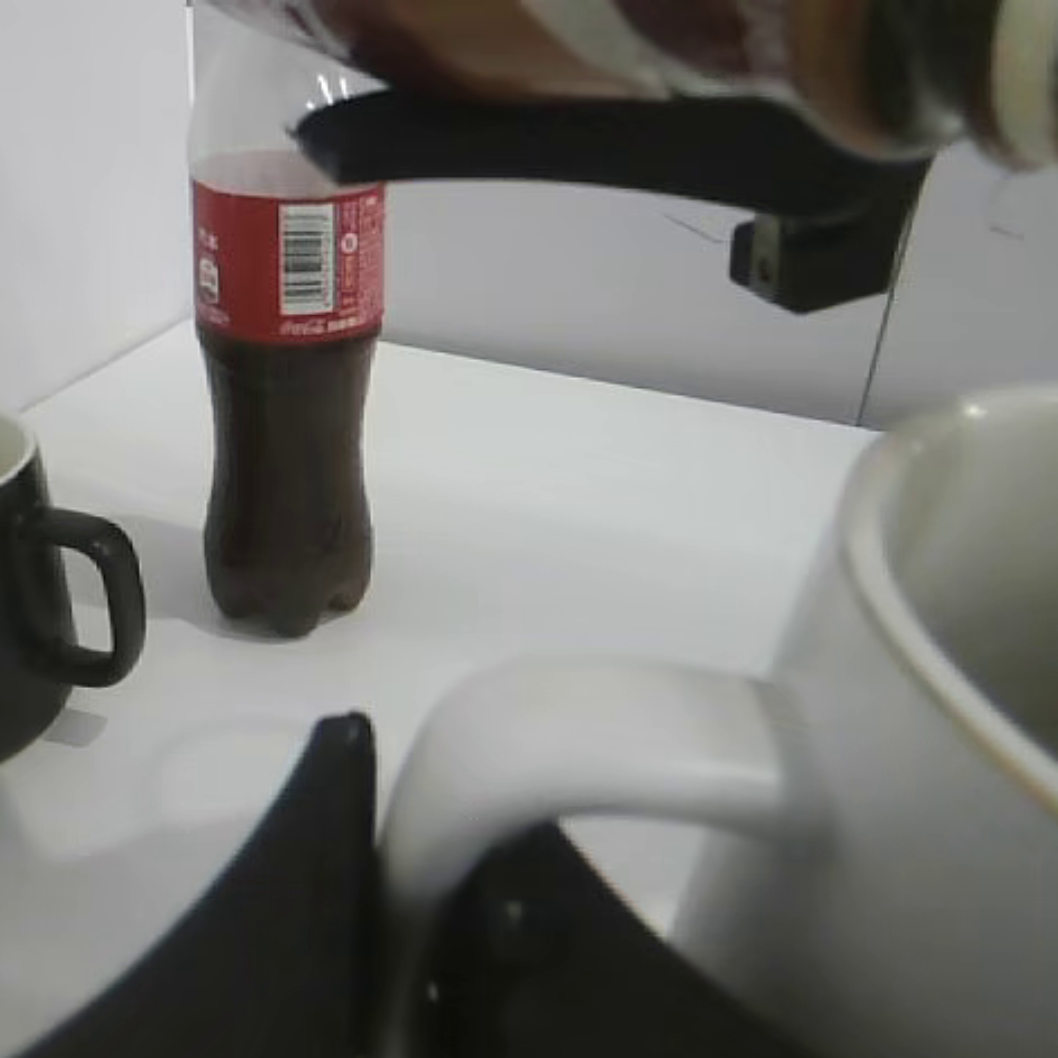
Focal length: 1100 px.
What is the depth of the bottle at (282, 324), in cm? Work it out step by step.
Physical size ~ 5.9 cm
Edges: (196, 324), (380, 324)
Size in pixels = 380 - 196 = 184 px
Distance = focal length * physical size / size in pixels = 1100 * 5.9 / 184 = 35.3 cm
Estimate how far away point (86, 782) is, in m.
0.33
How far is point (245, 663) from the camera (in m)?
0.38
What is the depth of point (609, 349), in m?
0.64
